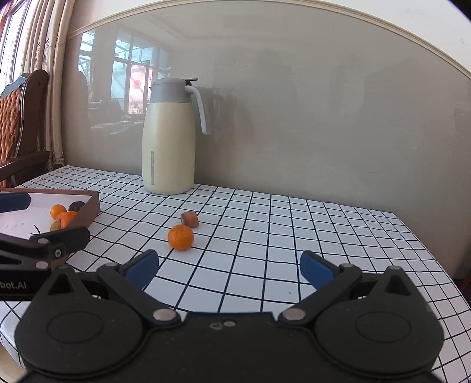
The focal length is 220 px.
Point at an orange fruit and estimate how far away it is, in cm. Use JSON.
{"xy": [180, 237], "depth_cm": 31.2}
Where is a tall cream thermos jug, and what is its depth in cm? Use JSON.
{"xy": [169, 143], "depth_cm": 46.5}
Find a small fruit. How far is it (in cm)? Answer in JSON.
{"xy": [76, 205], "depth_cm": 35.6}
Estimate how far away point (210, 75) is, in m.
0.52
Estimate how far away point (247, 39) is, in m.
0.46
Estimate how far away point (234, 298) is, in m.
0.25
